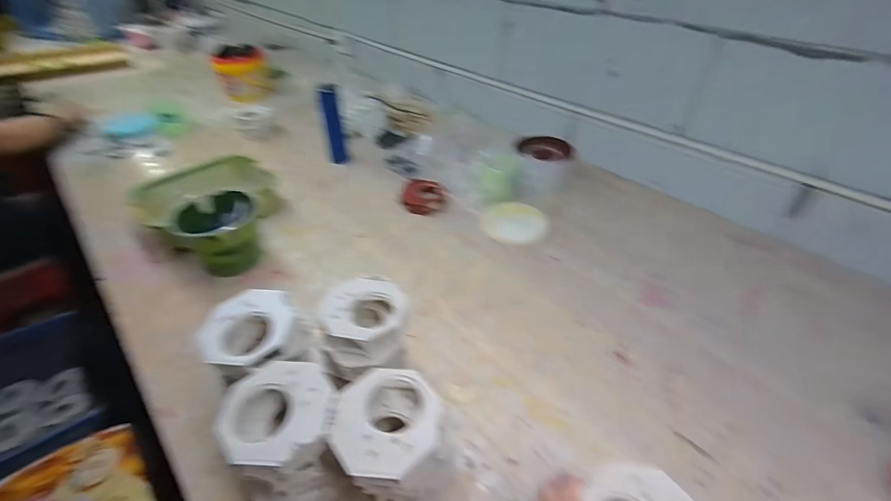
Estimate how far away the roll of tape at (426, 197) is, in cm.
102.6
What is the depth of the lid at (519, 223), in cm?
93.9
